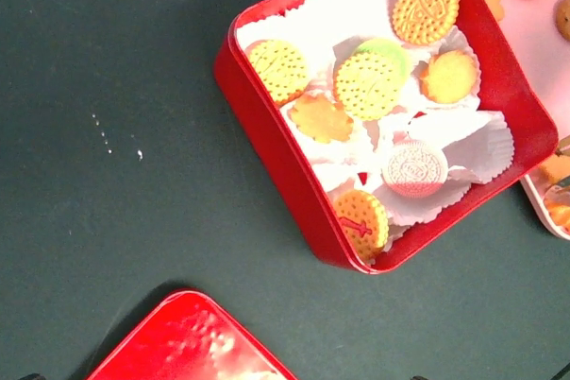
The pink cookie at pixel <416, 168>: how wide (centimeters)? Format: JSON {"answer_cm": 4.4}
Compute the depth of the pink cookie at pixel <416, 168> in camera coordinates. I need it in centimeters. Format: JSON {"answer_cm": 30.1}
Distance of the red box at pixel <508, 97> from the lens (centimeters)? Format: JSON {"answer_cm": 30.2}
